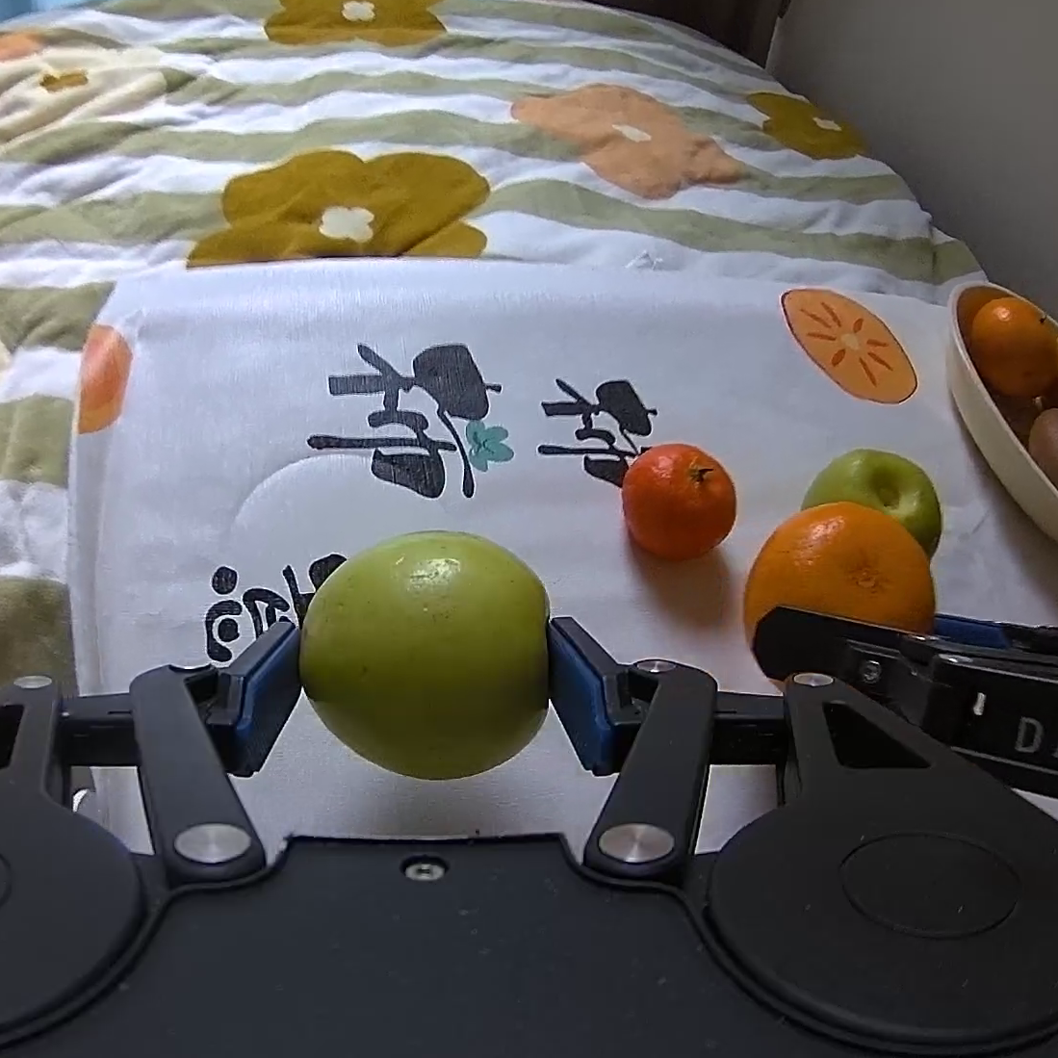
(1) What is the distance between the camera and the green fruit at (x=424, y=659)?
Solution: Close to 12.4 centimeters.
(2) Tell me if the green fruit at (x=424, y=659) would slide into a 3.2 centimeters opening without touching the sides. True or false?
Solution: false
